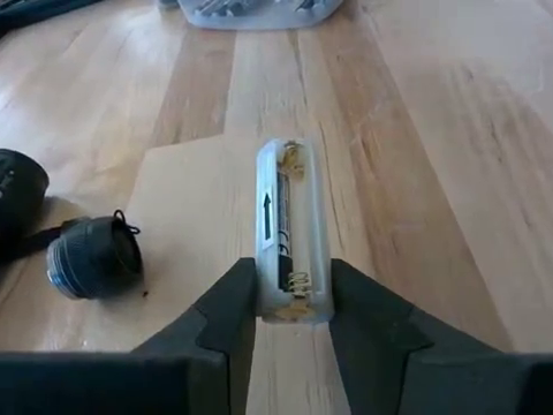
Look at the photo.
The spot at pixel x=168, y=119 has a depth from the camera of 21.1 centimeters.
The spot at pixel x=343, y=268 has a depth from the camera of 9.8 centimeters.
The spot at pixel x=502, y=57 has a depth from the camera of 17.4 centimeters.
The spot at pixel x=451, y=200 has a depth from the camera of 12.7 centimeters.
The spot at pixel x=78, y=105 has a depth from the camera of 25.6 centimeters.
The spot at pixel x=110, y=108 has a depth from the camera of 23.9 centimeters.
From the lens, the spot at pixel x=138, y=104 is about 23.2 centimeters away.
